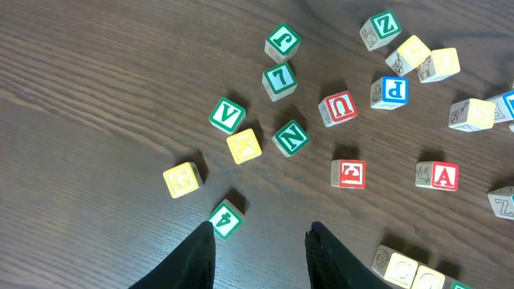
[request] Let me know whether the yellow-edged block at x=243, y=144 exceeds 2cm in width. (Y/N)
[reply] Y
